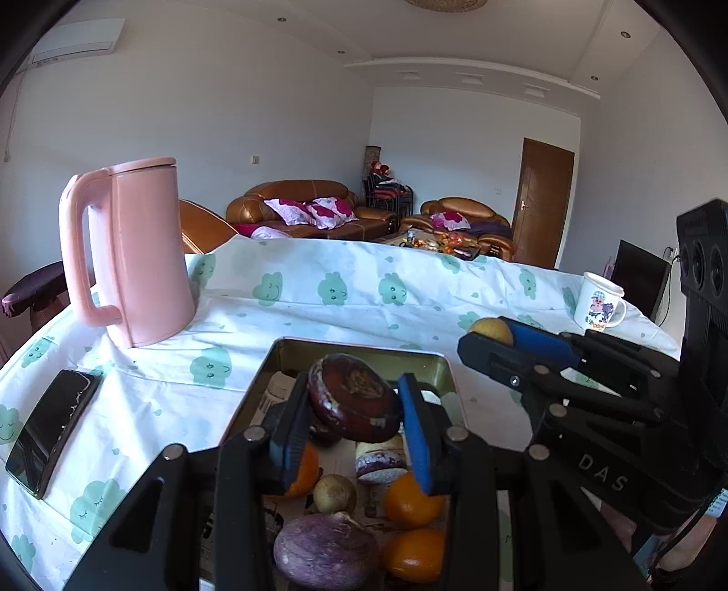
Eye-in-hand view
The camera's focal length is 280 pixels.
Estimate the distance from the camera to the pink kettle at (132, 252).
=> 0.226 m
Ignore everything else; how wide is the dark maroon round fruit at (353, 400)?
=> 0.042 m
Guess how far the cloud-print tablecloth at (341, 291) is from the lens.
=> 0.420 m
